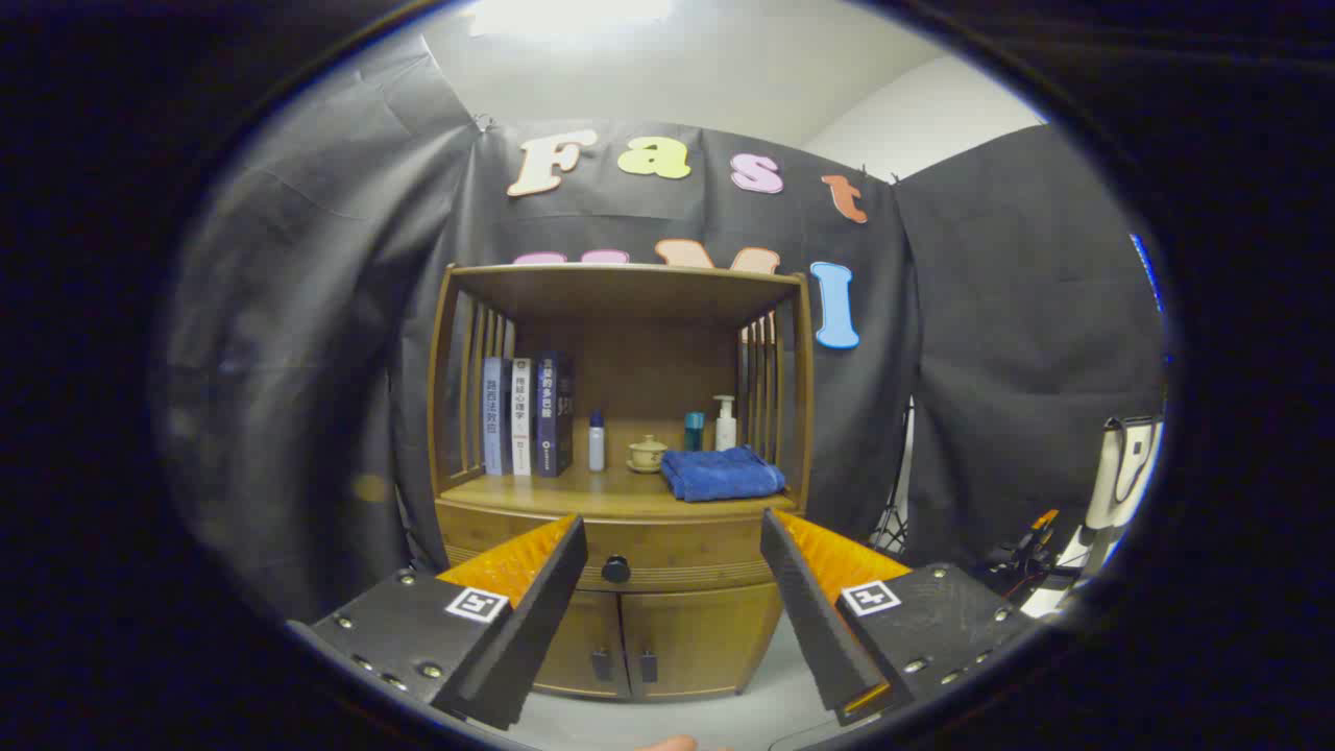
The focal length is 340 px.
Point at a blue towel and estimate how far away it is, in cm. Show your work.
Pixel: (711, 476)
Endpoints: (666, 477), (779, 470)
Size in the image = √((779 − 666)² + (477 − 470)²) = 113 px
Real size ≈ 18.1 cm
Depth = focal length × real size / size in the image = 340 × 18.1 / 113 = 54.5 cm
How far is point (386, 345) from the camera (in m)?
0.657
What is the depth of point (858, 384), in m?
0.919
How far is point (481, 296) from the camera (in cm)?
53.2
